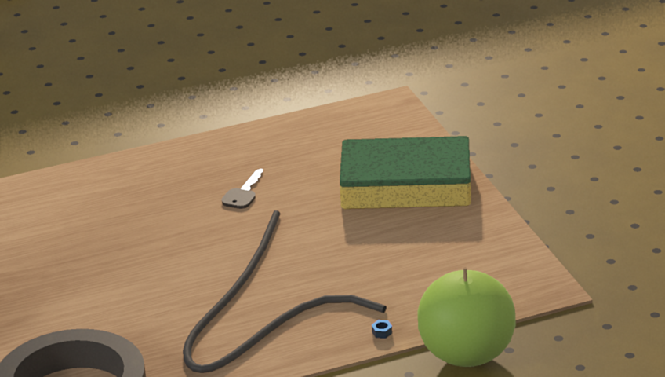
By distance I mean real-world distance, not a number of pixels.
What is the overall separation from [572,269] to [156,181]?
0.35 metres

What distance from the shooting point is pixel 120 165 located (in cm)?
168.3

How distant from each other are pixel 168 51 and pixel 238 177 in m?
0.24

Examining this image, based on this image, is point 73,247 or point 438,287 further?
point 73,247

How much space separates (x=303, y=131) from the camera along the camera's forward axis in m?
1.71

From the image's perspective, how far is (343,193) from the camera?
5.236 ft

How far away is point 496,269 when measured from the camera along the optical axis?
1.52 metres

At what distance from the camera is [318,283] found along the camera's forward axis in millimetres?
1519

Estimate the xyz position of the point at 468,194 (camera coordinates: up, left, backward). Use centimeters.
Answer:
(-0.5, -10.6, -159.2)

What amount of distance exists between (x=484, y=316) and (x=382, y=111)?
1.270 feet

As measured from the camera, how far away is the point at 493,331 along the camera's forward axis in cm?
138.8

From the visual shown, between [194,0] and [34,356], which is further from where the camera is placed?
[194,0]

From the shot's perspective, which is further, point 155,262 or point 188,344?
point 155,262

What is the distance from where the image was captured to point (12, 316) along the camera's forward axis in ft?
4.94

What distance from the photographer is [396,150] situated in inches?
64.02

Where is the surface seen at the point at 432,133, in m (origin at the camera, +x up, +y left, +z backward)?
(0.046, -0.083, -1.700)

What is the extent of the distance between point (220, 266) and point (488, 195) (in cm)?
22.3
